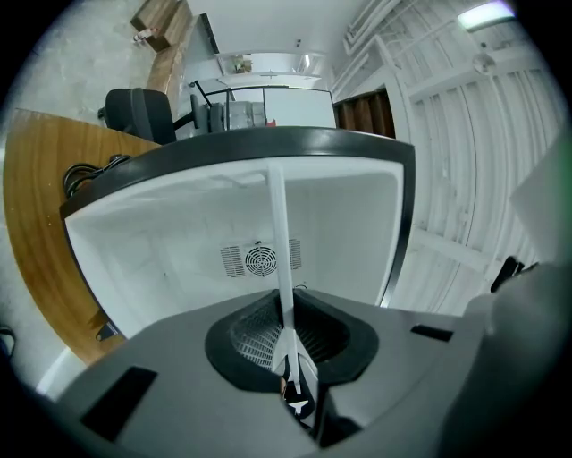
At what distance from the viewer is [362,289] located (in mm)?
158

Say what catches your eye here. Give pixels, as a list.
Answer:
- shelf (278, 259)

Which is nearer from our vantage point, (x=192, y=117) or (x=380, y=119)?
(x=192, y=117)

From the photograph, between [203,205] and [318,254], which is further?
[318,254]

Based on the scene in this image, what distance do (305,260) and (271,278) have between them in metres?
0.100

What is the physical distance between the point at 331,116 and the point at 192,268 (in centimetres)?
198.7

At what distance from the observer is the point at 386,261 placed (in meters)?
0.123

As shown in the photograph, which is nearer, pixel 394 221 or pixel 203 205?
pixel 394 221

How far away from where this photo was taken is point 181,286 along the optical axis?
30.3 centimetres

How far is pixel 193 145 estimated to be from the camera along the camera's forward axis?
0.222 ft

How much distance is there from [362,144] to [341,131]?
1.9 centimetres

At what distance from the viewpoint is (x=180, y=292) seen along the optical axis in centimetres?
30.0

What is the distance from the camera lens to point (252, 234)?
0.303 meters

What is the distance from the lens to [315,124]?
53.89 inches

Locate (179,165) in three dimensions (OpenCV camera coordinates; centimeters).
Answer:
(-7.1, -4.1, 7.0)

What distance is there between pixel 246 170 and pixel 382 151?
0.106m

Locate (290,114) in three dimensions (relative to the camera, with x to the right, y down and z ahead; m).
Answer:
(0.031, -1.322, 1.311)

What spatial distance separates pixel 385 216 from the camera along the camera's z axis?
11.6cm
